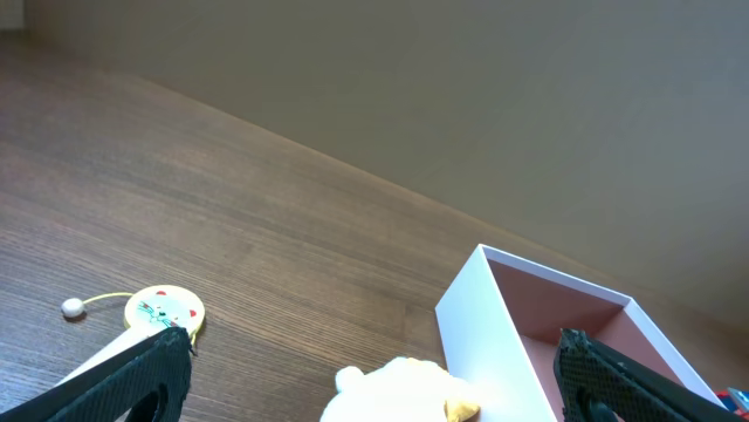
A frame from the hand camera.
Query: How far does the box at pixel (x=510, y=332) sit to either side of the jaws (cm)? Reply in plain English.
Result: Taken left-right from the claw, the box at pixel (x=510, y=332) is located 9.5 cm to the right.
Query: Estimate the camera's range to the box at pixel (x=510, y=332). Give it in cm. Reply in plain English.
Result: Looking through the camera, the box at pixel (x=510, y=332) is about 26.7 cm away.
